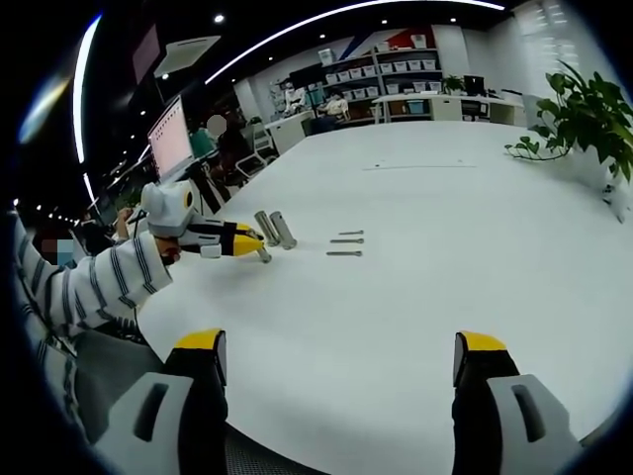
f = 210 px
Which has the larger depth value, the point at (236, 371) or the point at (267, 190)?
The point at (267, 190)
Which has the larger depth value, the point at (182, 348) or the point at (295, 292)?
The point at (295, 292)
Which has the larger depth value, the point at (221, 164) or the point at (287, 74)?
The point at (287, 74)
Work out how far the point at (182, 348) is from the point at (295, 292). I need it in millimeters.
202 mm
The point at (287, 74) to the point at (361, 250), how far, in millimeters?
6230 mm
